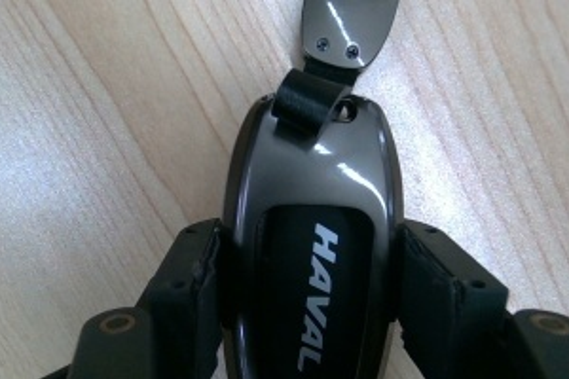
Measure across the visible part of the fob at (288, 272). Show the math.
Physical span ≈ 3.2 cm
Edges: (227, 271), (390, 276)
Span in pixels = √((390 - 227)² + (276 - 271)²) = 163 px
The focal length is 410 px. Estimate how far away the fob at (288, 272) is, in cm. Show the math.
Depth = focal length · physical span / span in pixels = 410 · 3.2 / 163 = 8.0 cm
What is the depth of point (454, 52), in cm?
10.1
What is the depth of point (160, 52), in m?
0.10
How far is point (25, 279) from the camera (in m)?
0.11
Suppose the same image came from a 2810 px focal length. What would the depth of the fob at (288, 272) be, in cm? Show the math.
Depth = focal length · physical span / span in pixels = 2810 · 3.2 / 163 = 55.2 cm
